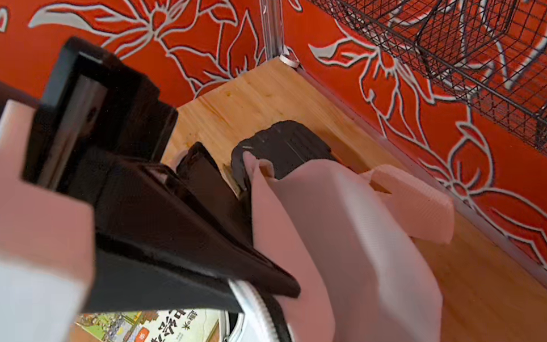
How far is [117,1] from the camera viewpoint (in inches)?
26.38

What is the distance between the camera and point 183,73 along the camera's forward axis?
0.83 metres

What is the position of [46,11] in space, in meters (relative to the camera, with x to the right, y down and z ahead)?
(-0.373, -0.243, 0.614)

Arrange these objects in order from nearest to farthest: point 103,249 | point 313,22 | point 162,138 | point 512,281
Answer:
point 103,249, point 162,138, point 512,281, point 313,22

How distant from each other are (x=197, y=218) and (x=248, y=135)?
2.003 ft

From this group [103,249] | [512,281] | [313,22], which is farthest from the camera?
[313,22]

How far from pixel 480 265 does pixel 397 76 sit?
29.2 cm

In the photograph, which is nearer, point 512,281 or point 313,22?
point 512,281

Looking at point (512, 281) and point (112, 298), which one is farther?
point (512, 281)

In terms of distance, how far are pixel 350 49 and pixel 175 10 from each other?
343 millimetres

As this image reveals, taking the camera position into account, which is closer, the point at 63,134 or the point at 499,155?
the point at 63,134

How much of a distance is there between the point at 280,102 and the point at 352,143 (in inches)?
6.96

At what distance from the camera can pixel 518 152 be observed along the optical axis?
0.50 m

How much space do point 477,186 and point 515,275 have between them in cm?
12.7

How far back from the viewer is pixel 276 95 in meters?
0.80

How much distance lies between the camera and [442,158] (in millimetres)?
619

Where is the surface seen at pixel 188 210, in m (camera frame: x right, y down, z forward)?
(-0.029, 0.013, 0.128)

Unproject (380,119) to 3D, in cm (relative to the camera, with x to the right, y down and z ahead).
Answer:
(19.4, -8.8, 71.1)

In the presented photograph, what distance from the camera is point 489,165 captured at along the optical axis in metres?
0.55

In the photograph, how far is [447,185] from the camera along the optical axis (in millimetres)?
634

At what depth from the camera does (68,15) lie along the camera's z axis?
637 mm

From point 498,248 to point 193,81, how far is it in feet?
2.14

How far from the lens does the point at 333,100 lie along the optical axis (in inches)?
30.96
